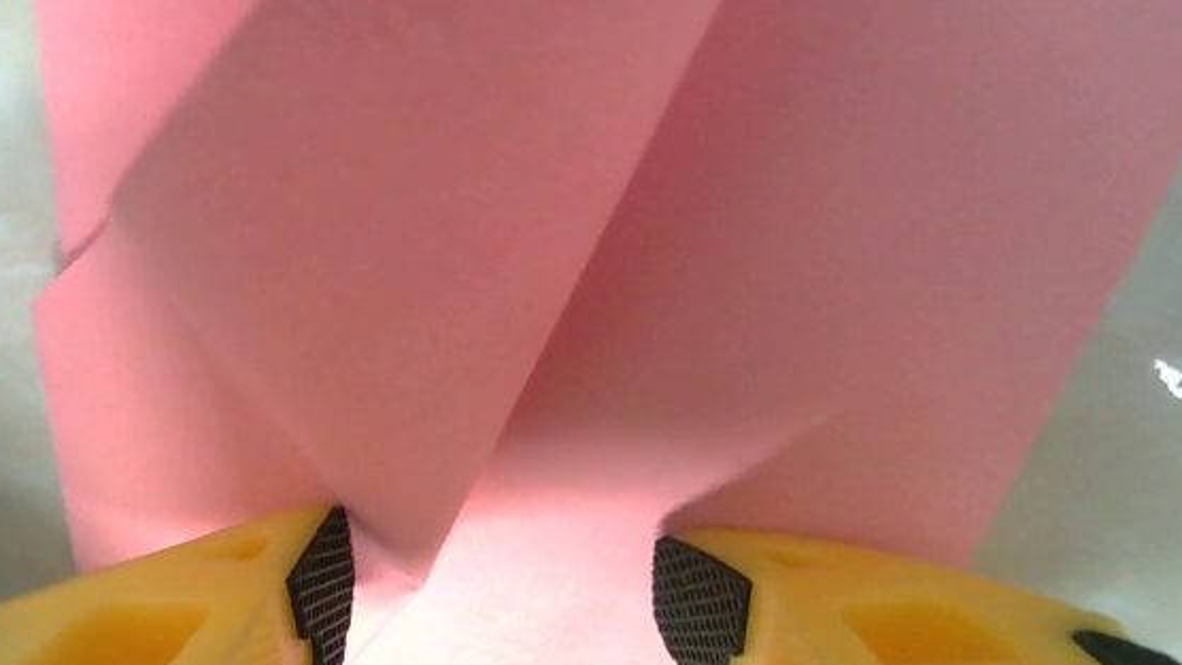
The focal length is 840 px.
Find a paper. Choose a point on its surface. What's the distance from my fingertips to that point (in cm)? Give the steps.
Where the fingertips would meet: pixel (526, 545), depth ~ 9.3 cm
Paper: pixel (791, 296), depth ~ 6.6 cm
Ahead = object depth - fingertip depth = 6.6 - 9.3 = -2.7 cm
Right of the fingertips ~ 2.1 cm
Down from the fingertips ~ -3.0 cm
Straight-line distance = sqrt(ahead**2 + right**2 + down**2) = sqrt((-2.7)**2 + 2.1**2 + (-3.0)**2) = 4.5 cm
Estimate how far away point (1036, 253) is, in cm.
6.1
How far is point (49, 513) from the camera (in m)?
0.11
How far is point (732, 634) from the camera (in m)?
0.08
